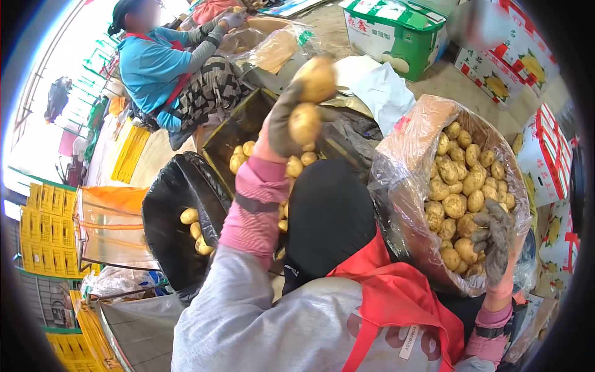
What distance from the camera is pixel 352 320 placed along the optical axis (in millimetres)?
203

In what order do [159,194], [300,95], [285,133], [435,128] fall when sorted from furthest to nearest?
[159,194], [435,128], [285,133], [300,95]

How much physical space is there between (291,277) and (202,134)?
902 millimetres

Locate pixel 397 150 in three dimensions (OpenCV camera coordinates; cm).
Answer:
(24.5, -9.5, 39.8)

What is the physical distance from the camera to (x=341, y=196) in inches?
14.27

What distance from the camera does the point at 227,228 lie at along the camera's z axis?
325 mm

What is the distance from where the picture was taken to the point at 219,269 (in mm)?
257

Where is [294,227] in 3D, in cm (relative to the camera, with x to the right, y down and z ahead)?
(0.1, 7.3, 38.0)

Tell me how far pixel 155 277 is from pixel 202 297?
0.957m

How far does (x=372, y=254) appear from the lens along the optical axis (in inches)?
14.00

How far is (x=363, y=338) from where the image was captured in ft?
0.525

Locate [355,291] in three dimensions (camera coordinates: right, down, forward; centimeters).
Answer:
(9.3, 15.2, 25.0)

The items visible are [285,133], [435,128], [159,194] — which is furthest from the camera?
[159,194]

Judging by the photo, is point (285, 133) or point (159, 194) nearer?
point (285, 133)

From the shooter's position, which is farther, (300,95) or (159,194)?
(159,194)

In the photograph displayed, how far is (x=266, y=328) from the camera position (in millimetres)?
159

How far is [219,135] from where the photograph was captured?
2.553 ft

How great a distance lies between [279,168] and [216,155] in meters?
0.634

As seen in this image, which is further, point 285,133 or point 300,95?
point 285,133

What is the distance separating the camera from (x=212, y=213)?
54.7 cm

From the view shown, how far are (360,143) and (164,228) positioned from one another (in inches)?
38.11

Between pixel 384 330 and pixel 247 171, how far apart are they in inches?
12.73

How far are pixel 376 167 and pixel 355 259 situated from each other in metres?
0.263
